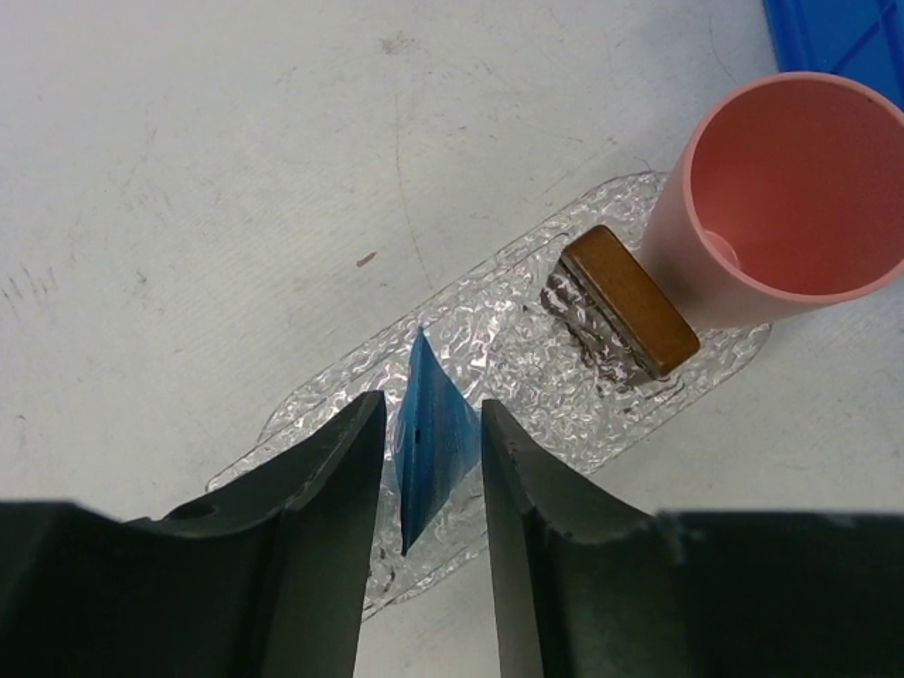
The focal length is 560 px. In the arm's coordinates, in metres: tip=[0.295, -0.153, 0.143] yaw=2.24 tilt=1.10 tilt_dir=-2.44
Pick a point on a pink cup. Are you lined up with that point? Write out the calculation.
Pink cup: at (777, 219)
Where the gripper would land if lowered straight down: (458, 434)
Gap right in the image ~ 0.142 m
Gap up in the image ~ 0.091 m
Image right, in the arm's axes = (cos(yaw), sin(yaw)) = (cos(2.24), sin(2.24)) = (-0.620, 0.784)
Image up, in the arm's axes = (-sin(yaw), cos(yaw)) = (-0.784, -0.620)
Move = gap right * image right + gap up * image up = 0.142 * (-0.620, 0.784) + 0.091 * (-0.784, -0.620) = (-0.159, 0.055) m
New position = tip + move = (0.295, -0.153) + (-0.159, 0.055) = (0.136, -0.098) m
Length of the move = sqrt((-0.159)**2 + 0.055**2) = 0.168 m
Lined up (within 0.02 m)? 0.168 >= 0.02, so no
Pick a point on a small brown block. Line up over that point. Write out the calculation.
Small brown block: at (641, 314)
Where the gripper would land if lowered straight down: (458, 434)
Gap right in the image ~ 0.071 m
Gap up in the image ~ 0.038 m
Image right, in the arm's axes = (cos(yaw), sin(yaw)) = (cos(2.24), sin(2.24)) = (-0.620, 0.784)
Image up, in the arm's axes = (-sin(yaw), cos(yaw)) = (-0.784, -0.620)
Move = gap right * image right + gap up * image up = 0.071 * (-0.620, 0.784) + 0.038 * (-0.784, -0.620) = (-0.074, 0.032) m
New position = tip + move = (0.295, -0.153) + (-0.074, 0.032) = (0.221, -0.121) m
Length of the move = sqrt((-0.074)**2 + 0.032**2) = 0.081 m
Lined up already (within 0.02 m)? 0.081 >= 0.02, so no
